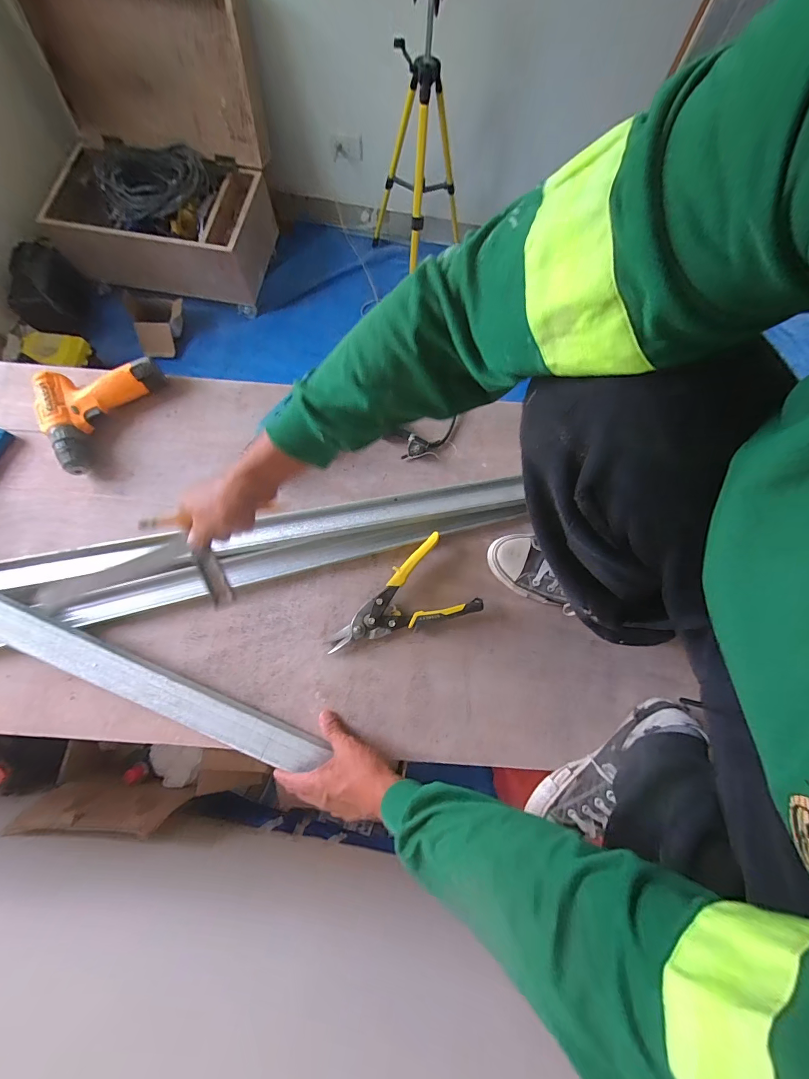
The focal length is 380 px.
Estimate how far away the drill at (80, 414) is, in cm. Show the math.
Edge pixels: (32, 383), (165, 383)
Real size ≈ 22.6 cm
Size in the image = 165 - 32 = 133 px
Distance from the camera = focal length × real size / size in the image = 380 × 22.6 / 133 = 64.6 cm
